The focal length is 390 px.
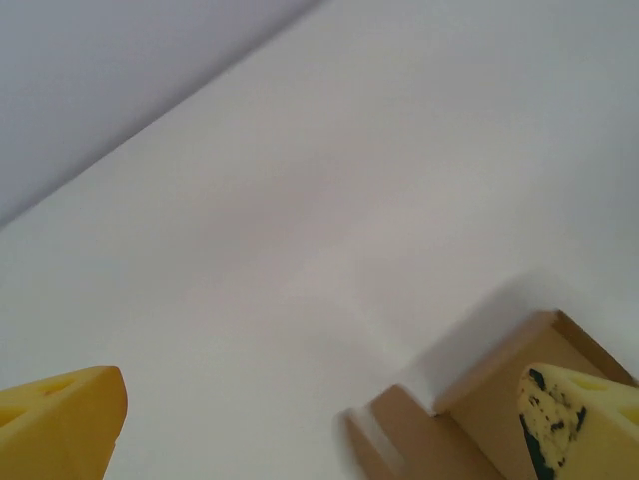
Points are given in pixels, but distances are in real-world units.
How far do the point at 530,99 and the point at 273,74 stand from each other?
25.1cm

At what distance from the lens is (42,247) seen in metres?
0.46

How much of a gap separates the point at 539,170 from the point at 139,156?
0.41 metres

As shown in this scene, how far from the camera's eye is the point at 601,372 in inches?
10.38

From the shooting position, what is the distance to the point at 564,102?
0.32m

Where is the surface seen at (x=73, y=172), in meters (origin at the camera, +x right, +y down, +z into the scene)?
(-0.289, -0.080, 0.462)

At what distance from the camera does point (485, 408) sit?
280 mm

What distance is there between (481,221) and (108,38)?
364 mm

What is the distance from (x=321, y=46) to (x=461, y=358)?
0.33m

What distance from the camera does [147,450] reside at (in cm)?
35.6

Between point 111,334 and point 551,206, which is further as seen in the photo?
point 111,334

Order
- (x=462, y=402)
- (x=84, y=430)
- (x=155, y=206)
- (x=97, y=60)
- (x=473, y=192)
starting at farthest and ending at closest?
(x=155, y=206), (x=97, y=60), (x=473, y=192), (x=462, y=402), (x=84, y=430)

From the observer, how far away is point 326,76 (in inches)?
15.53

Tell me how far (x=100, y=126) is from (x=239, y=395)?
321 millimetres

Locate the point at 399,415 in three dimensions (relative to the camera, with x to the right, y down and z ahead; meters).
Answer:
(0.064, 0.134, 0.297)

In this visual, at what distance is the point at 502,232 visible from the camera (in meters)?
0.31

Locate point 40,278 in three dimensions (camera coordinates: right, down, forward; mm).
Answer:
(-320, 45, 450)

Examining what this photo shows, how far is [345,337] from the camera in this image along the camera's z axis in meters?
0.33

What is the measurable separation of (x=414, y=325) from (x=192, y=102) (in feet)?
1.11

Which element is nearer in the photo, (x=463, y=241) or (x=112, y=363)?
(x=463, y=241)

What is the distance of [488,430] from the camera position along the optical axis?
0.907 ft

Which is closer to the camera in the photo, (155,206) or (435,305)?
(435,305)

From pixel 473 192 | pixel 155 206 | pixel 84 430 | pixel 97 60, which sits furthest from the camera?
pixel 155 206
